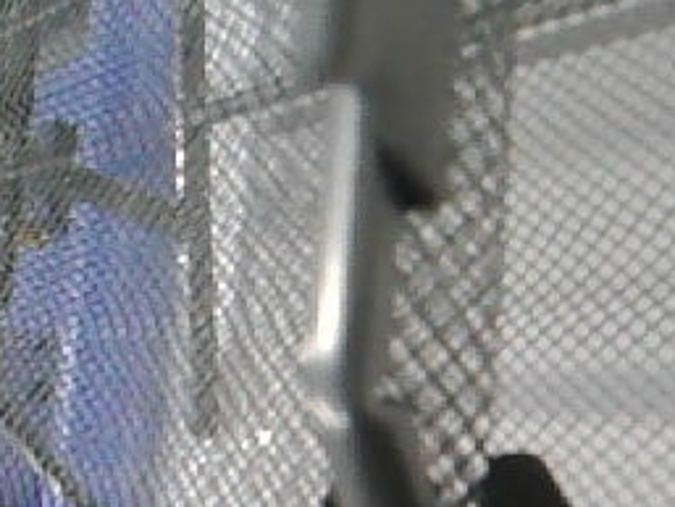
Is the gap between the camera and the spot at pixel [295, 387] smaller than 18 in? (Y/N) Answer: Y.
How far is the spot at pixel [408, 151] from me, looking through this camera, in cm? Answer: 8.4 cm.
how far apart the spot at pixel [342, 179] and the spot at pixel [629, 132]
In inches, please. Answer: 6.4 in.
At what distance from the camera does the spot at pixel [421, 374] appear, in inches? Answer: 3.7 in.
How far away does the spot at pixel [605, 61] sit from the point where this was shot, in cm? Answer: 24.3 cm.
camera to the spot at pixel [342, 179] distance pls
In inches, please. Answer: 3.3 in.
